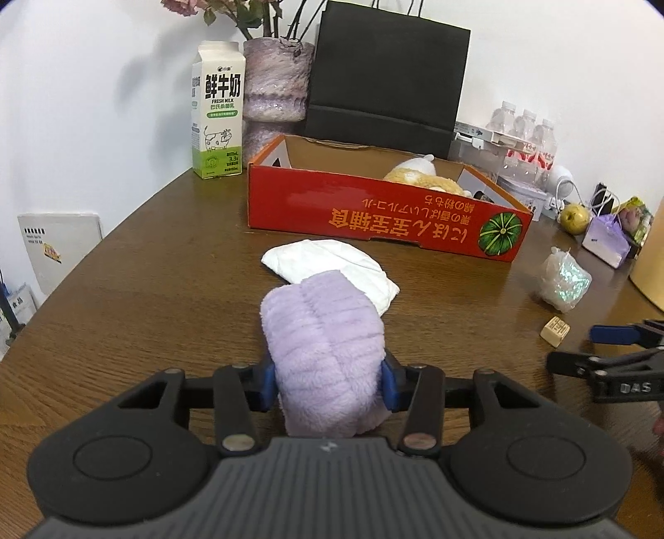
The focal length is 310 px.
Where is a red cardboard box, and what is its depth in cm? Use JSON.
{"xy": [307, 186], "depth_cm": 29.4}
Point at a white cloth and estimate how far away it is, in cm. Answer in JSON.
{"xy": [298, 261], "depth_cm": 25.7}
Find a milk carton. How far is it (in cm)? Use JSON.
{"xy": [218, 71], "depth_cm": 37.1}
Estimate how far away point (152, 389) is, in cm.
8.1
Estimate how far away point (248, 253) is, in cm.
28.3
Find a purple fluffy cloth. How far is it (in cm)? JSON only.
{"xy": [323, 330], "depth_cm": 12.8}
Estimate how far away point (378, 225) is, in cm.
32.0
